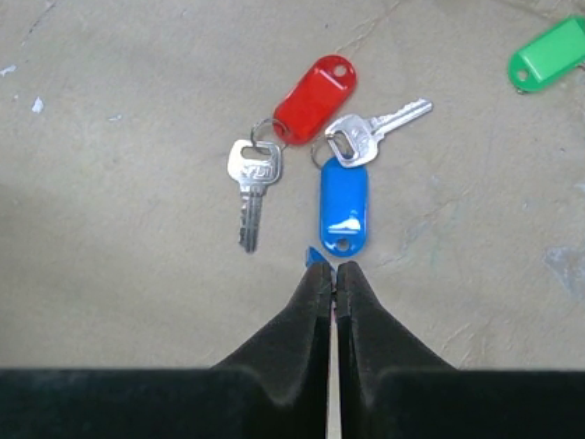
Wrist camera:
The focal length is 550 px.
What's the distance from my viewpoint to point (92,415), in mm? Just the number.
34
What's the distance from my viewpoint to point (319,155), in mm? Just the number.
262
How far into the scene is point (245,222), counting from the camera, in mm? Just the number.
265
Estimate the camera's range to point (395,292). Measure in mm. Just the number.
262
